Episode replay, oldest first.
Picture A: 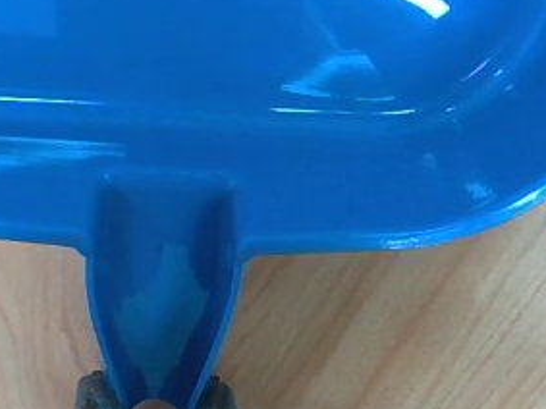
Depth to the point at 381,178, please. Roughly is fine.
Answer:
About 12 centimetres
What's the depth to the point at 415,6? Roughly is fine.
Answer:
About 13 centimetres
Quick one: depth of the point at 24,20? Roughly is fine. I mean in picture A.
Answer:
About 13 centimetres
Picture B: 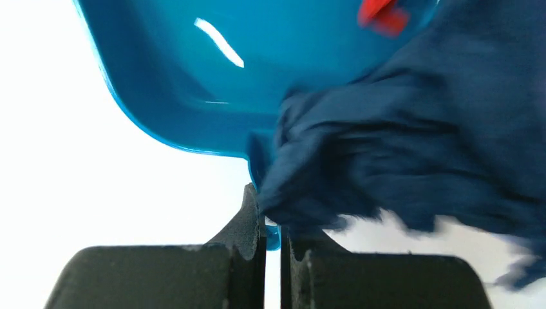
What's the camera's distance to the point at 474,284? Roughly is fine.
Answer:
About 3 centimetres
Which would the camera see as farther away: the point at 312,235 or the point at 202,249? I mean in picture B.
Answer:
The point at 312,235
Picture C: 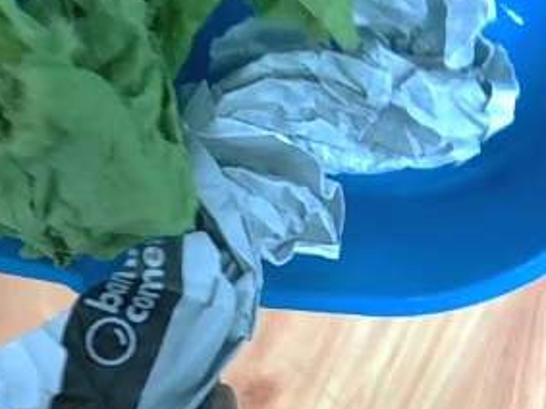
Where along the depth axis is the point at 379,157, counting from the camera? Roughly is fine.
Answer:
About 11 centimetres
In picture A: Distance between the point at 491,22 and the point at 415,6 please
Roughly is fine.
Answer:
About 1 centimetre
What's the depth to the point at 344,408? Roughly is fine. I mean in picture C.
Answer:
About 29 centimetres
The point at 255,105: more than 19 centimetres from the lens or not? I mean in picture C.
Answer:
No
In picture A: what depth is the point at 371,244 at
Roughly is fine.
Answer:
About 11 centimetres
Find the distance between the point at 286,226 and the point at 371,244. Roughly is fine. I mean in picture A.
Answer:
About 1 centimetre
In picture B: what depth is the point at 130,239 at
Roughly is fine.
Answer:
About 23 centimetres
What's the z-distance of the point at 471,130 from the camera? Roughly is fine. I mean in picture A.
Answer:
About 12 centimetres
